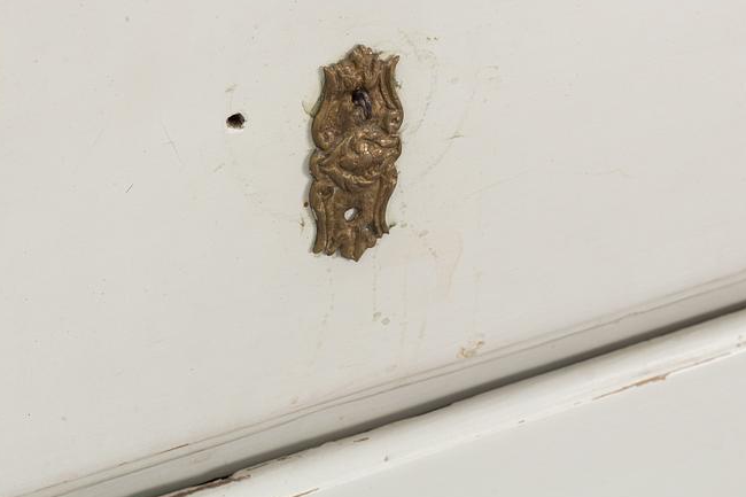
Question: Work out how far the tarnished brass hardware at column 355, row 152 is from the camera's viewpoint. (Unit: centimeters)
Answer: Around 57.3 cm

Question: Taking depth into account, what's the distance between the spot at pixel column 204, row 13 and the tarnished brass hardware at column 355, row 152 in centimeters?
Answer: Around 7.2 cm

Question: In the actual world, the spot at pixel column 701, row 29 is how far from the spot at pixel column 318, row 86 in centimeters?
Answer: Around 15.1 cm

